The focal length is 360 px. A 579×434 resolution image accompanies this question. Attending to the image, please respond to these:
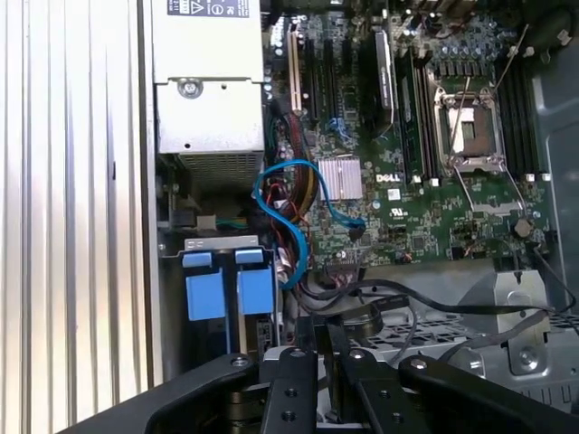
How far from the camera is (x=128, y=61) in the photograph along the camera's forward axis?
373 mm

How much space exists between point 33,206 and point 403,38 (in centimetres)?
41.8

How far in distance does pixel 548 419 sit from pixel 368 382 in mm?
39

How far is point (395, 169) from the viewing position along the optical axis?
0.380 metres

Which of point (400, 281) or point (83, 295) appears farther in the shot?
point (400, 281)

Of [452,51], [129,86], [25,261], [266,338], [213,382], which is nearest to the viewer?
[213,382]

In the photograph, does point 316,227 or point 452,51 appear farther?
point 452,51

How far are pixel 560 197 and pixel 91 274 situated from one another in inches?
19.79

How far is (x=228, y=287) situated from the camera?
0.222 meters

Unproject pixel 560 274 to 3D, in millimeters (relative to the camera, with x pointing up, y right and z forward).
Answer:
(-58, 302, 393)

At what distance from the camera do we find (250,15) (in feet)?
0.725

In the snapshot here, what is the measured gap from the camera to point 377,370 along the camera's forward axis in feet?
0.326

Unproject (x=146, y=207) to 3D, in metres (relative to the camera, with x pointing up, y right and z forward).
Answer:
(0.008, -0.080, 0.201)

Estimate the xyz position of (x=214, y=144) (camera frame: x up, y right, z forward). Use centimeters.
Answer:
(4.6, -4.4, 21.1)

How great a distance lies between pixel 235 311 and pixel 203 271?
32 mm

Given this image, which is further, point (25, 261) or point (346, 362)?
point (25, 261)

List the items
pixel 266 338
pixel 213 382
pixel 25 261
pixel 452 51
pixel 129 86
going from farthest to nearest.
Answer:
pixel 452 51 → pixel 129 86 → pixel 25 261 → pixel 266 338 → pixel 213 382

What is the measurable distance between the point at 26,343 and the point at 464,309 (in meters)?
0.403

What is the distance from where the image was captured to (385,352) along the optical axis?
0.923 ft

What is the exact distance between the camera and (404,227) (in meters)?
0.372

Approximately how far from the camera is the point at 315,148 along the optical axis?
370 millimetres

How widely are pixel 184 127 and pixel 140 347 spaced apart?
0.237m

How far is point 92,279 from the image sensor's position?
0.344 m
